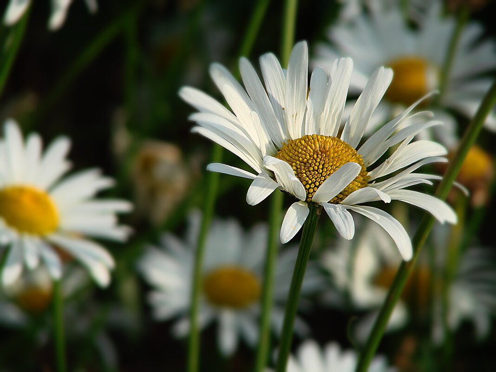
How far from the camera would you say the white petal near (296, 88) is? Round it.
The distance from the camera to the white petal near (296, 88) is 0.19 metres.
